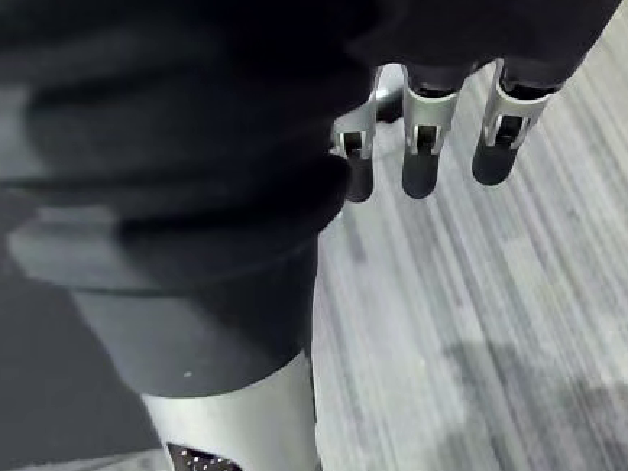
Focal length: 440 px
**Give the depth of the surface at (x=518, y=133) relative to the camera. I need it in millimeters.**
136 mm

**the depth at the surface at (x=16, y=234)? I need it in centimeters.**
5.6 cm

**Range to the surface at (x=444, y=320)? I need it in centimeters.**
65.0 cm

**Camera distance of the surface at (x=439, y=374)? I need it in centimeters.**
62.6 cm

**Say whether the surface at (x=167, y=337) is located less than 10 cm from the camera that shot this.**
yes

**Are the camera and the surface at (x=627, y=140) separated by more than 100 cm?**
no

